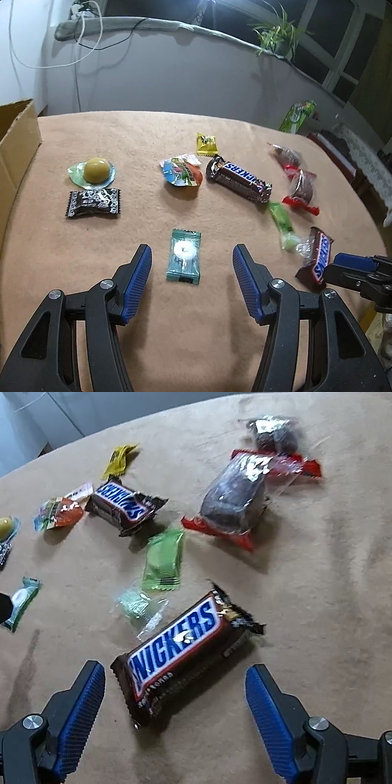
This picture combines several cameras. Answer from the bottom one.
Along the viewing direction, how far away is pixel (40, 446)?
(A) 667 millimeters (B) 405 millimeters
A
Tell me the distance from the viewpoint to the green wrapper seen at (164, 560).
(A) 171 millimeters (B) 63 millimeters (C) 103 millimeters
A
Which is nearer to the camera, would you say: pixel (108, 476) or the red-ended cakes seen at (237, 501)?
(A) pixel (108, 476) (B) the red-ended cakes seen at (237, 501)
B
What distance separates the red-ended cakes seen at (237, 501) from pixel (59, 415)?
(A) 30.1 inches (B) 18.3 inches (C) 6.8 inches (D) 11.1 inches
A
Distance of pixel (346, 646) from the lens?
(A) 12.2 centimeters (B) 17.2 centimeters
A
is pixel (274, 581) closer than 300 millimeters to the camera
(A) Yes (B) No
A
